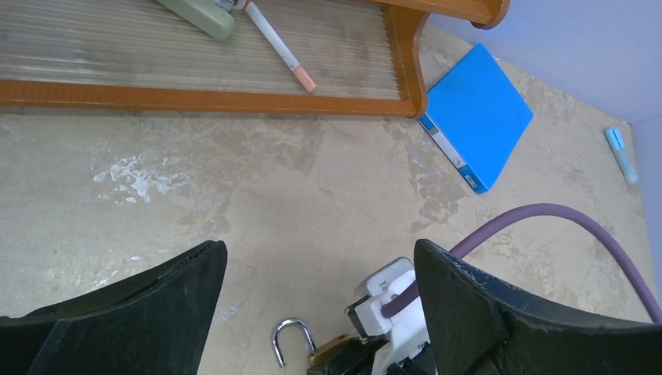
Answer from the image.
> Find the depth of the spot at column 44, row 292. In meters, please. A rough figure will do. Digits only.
0.27
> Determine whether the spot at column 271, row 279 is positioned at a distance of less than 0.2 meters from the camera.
No
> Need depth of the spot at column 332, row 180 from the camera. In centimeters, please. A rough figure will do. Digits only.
40
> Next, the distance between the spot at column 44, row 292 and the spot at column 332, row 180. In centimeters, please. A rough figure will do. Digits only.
28
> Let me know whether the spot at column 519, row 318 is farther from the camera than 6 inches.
No
